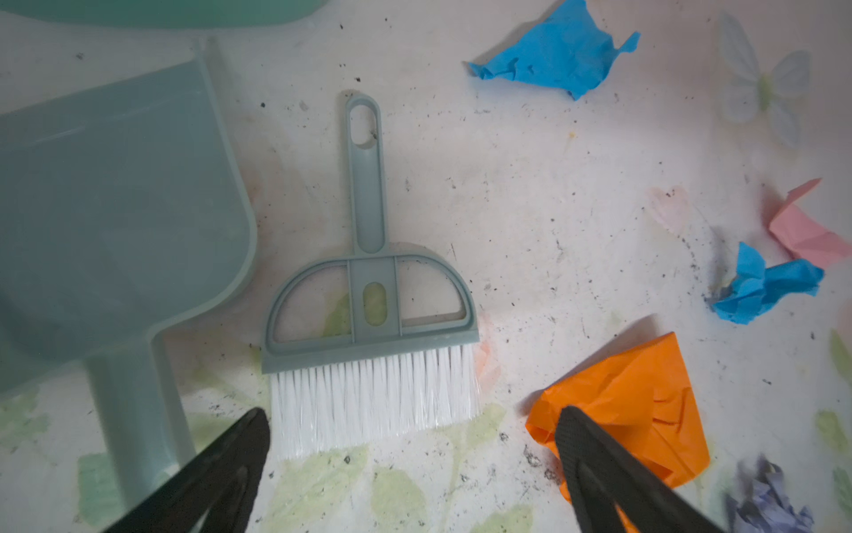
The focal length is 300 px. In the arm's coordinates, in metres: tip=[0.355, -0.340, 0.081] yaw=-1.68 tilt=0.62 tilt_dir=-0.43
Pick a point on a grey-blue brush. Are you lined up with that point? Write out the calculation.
Grey-blue brush: at (368, 313)
Where the gripper would land if lowered vertically: (385, 376)
Gap right in the image ≈ -0.009 m
Gap up in the image ≈ 0.030 m
Image right, in the arm's axes = (cos(yaw), sin(yaw)) = (cos(-1.68), sin(-1.68)) = (-0.109, -0.994)
Image up, in the arm's axes = (-sin(yaw), cos(yaw)) = (0.994, -0.109)
Move = gap right × image right + gap up × image up = -0.009 × (-0.109, -0.994) + 0.030 × (0.994, -0.109) = (0.031, 0.006) m
Target = tip + move = (0.355, -0.340) + (0.031, 0.006) = (0.386, -0.334) m
Distance to move = √(0.031² + 0.006²) = 0.032 m
Lined up (within 0.02 m)? 0.032 ≥ 0.02, so no
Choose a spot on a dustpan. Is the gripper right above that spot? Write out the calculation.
Dustpan: at (110, 208)
Where the gripper would land if lowered vertically: (385, 376)
Gap right in the image ≈ -0.127 m
Gap up in the image ≈ 0.077 m
Image right, in the arm's axes = (cos(yaw), sin(yaw)) = (cos(-1.68), sin(-1.68)) = (-0.109, -0.994)
Image up, in the arm's axes = (-sin(yaw), cos(yaw)) = (0.994, -0.109)
Move = gap right × image right + gap up × image up = -0.127 × (-0.109, -0.994) + 0.077 × (0.994, -0.109) = (0.090, 0.118) m
Target = tip + move = (0.355, -0.340) + (0.090, 0.118) = (0.445, -0.222) m
Distance to move = √(0.090² + 0.118²) = 0.148 m
Lined up (within 0.02 m)? 0.148 ≥ 0.02, so no
